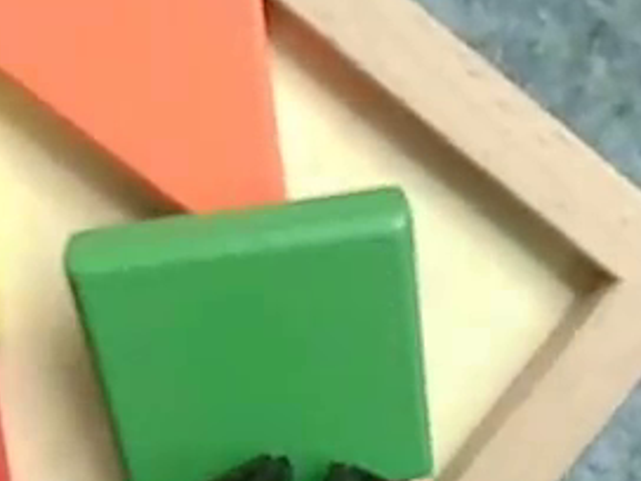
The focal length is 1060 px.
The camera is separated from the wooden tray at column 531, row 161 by 12.3 centimetres.
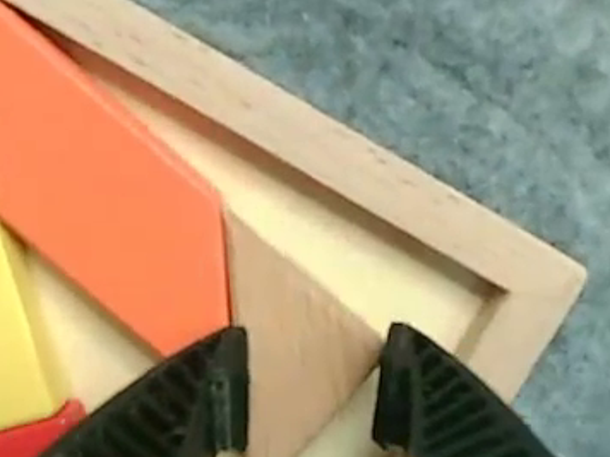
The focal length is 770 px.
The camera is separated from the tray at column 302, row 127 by 12.0 centimetres.
